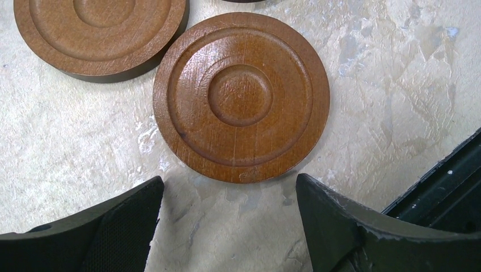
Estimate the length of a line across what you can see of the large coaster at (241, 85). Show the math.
Actual span ≈ 10.9 cm
Edge pixels: (153, 97), (329, 97)
Span in pixels = 329 − 153 = 176 px
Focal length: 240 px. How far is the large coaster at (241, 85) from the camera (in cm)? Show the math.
Distance from the camera = focal length × actual span ÷ span in pixels = 240 × 10.9 ÷ 176 = 14.9 cm
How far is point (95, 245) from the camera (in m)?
0.078
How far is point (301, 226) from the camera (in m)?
0.150
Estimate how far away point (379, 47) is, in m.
0.168
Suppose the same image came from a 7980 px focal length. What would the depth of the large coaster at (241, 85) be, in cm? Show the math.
Distance from the camera = focal length × actual span ÷ span in pixels = 7980 × 10.9 ÷ 176 = 494.2 cm
